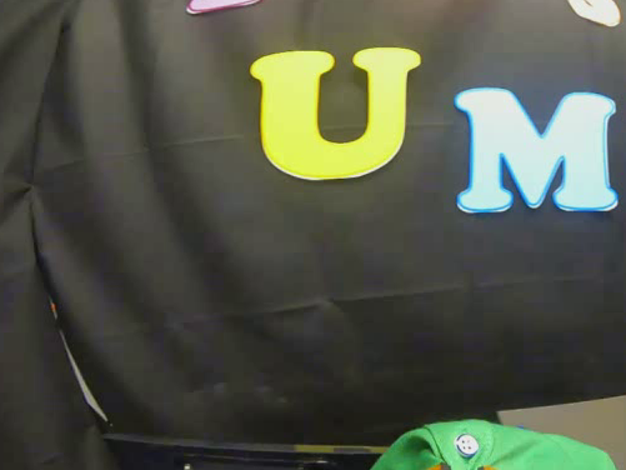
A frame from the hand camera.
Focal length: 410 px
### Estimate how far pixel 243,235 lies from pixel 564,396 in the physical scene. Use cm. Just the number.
89.8

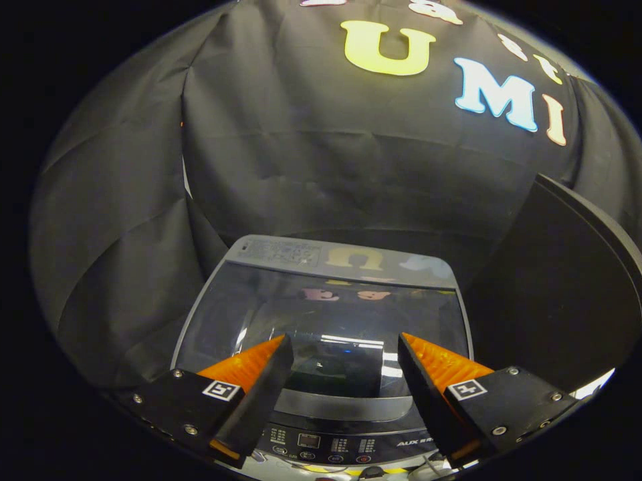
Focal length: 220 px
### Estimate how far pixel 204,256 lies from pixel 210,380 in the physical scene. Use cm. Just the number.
51.9

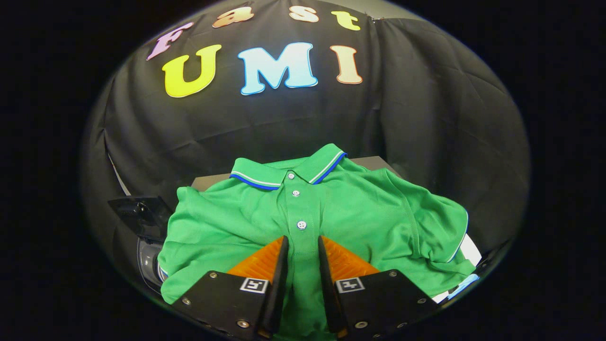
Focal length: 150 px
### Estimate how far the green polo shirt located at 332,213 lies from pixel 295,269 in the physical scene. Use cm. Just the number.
8.3

